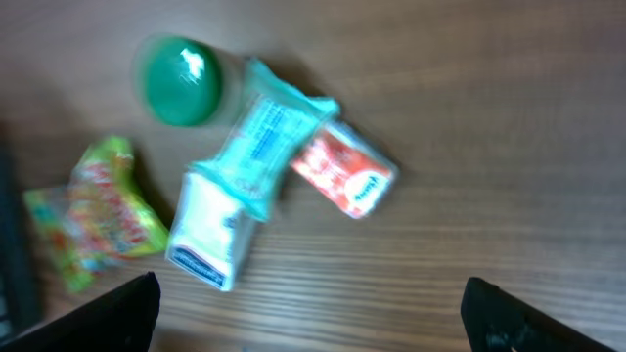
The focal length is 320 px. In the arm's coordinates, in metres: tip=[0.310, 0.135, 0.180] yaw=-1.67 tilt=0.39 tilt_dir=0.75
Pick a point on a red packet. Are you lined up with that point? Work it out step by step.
Red packet: at (339, 162)
Where the gripper would land: (373, 183)
Gap right in the picture ≈ -0.027 m
Gap up in the picture ≈ 0.015 m
Picture right, in the arm's axes = (cos(yaw), sin(yaw)) = (cos(-1.67), sin(-1.67)) = (-0.099, -0.995)
Picture up, in the arm's axes = (-sin(yaw), cos(yaw)) = (0.995, -0.099)
Move = gap right × picture right + gap up × picture up = -0.027 × (-0.099, -0.995) + 0.015 × (0.995, -0.099) = (0.018, 0.025) m
New position = tip + move = (0.310, 0.135) + (0.018, 0.025) = (0.328, 0.160) m
Length of the move = √(0.018² + 0.025²) = 0.031 m
Lined up (within 0.02 m)? 0.031 ≥ 0.02, so no
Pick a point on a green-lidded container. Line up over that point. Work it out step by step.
Green-lidded container: at (188, 76)
Where the gripper would land: (373, 183)
Gap right in the picture ≈ -0.128 m
Gap up in the picture ≈ 0.081 m
Picture right, in the arm's axes = (cos(yaw), sin(yaw)) = (cos(-1.67), sin(-1.67)) = (-0.099, -0.995)
Picture up, in the arm's axes = (-sin(yaw), cos(yaw)) = (0.995, -0.099)
Move = gap right × picture right + gap up × picture up = -0.128 × (-0.099, -0.995) + 0.081 × (0.995, -0.099) = (0.093, 0.119) m
New position = tip + move = (0.310, 0.135) + (0.093, 0.119) = (0.403, 0.254) m
Length of the move = √(0.093² + 0.119²) = 0.151 m
Lined up before moving (within 0.02 m)? 0.151 ≥ 0.02, so no
